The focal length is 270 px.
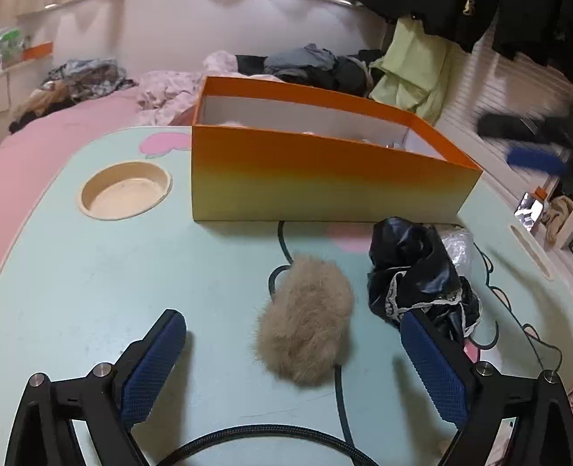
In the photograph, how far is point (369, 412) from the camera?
102 millimetres

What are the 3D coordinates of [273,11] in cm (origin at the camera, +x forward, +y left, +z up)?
(98.1, 6.6, 106.9)

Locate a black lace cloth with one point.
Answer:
[421,275]

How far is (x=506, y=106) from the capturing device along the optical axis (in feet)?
2.04

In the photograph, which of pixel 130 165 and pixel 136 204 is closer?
pixel 136 204

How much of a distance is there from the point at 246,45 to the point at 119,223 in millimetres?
1295

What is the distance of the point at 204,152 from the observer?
135 mm

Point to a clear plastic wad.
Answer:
(458, 242)

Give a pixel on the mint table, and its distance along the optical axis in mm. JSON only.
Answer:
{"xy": [73, 279], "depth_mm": 122}

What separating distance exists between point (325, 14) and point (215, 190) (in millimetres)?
1396

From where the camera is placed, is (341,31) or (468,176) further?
(341,31)

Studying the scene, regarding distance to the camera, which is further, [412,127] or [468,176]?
[412,127]

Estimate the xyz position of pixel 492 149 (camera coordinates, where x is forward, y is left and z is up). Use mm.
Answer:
(730, -736, 299)

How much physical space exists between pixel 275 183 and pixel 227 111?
116 millimetres

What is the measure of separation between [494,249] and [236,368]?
27.1cm

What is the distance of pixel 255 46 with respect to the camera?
3.582 ft

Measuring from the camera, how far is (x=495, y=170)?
0.73 meters

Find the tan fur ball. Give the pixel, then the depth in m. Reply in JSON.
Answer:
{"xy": [304, 325], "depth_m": 0.102}

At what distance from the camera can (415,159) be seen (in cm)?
16.4

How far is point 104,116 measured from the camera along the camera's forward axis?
73.9cm

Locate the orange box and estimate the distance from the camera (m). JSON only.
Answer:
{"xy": [328, 182], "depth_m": 0.169}

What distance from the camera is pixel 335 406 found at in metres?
0.10
